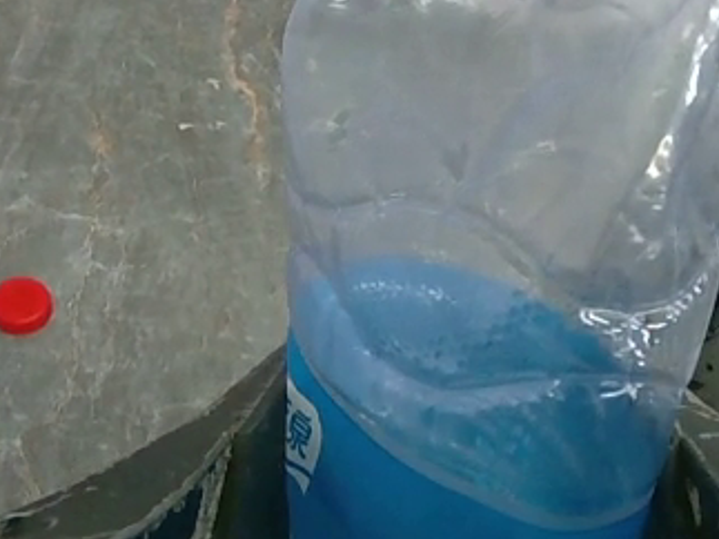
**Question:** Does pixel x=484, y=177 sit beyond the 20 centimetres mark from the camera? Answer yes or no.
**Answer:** No.

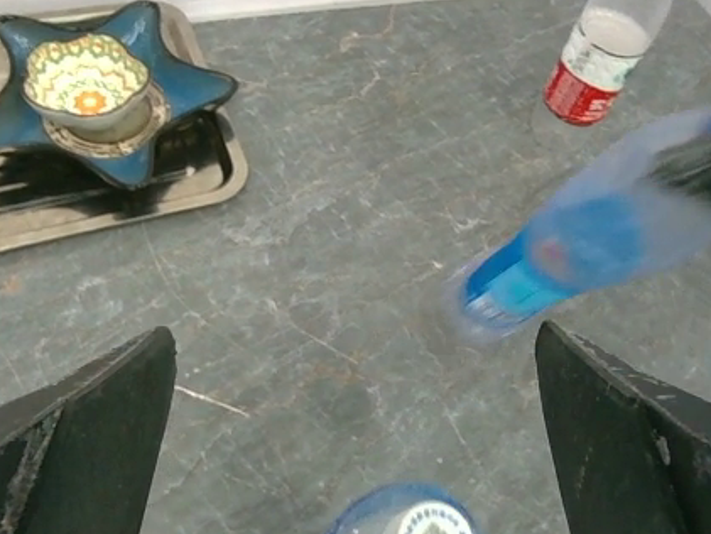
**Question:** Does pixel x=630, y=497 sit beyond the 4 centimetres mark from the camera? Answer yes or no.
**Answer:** Yes.

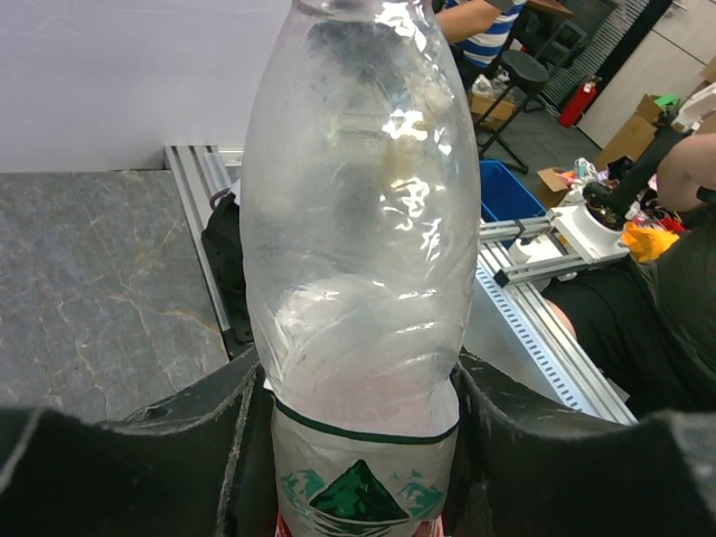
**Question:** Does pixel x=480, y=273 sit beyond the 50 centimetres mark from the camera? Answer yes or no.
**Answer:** Yes.

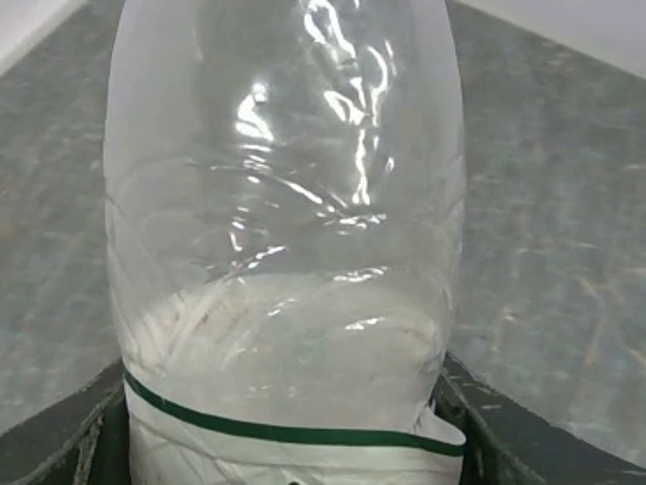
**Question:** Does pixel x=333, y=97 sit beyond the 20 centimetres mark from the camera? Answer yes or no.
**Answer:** No.

